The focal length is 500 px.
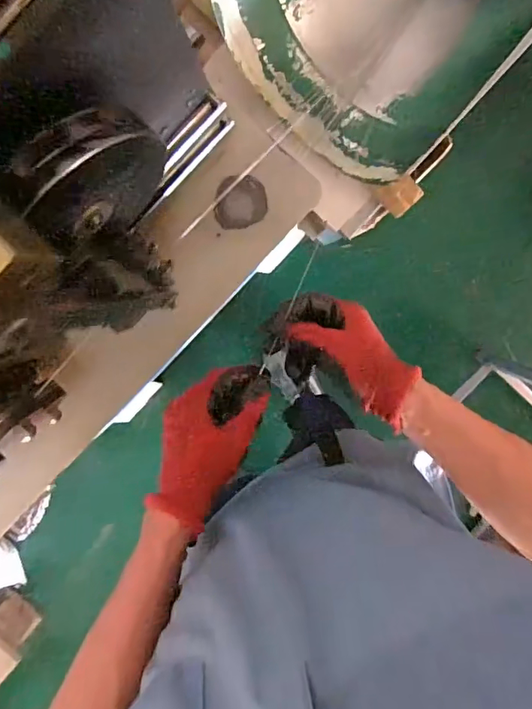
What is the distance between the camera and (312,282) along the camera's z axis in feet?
4.49

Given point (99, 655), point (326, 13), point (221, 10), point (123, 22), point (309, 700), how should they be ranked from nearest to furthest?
point (309, 700) → point (99, 655) → point (123, 22) → point (221, 10) → point (326, 13)

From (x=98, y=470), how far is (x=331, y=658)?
4.330ft

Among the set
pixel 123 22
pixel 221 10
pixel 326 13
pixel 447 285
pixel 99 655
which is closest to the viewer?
pixel 99 655

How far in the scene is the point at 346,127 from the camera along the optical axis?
0.68 metres

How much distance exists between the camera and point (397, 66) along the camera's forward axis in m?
0.67

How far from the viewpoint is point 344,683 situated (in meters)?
0.24

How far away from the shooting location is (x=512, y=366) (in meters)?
1.31

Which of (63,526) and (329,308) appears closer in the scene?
(329,308)

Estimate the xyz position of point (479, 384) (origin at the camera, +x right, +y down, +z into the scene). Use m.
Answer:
(0.535, 0.067, 1.233)

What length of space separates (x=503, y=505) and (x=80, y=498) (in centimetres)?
127.8

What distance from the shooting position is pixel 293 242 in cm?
120.0

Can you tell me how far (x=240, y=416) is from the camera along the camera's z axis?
445 millimetres

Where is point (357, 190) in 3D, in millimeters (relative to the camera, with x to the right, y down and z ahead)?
(140, -253, 726)

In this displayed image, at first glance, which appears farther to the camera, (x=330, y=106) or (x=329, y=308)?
(x=330, y=106)

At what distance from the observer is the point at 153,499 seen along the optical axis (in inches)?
16.99

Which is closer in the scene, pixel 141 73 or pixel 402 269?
pixel 141 73

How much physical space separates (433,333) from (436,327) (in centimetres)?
1.9

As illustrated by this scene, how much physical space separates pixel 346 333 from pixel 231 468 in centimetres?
15.6

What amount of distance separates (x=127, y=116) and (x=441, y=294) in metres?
1.15

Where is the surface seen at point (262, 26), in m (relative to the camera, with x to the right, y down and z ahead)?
(-0.004, -0.440, 0.618)

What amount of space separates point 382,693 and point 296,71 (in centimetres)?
70.2

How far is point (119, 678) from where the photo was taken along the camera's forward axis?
1.248 feet
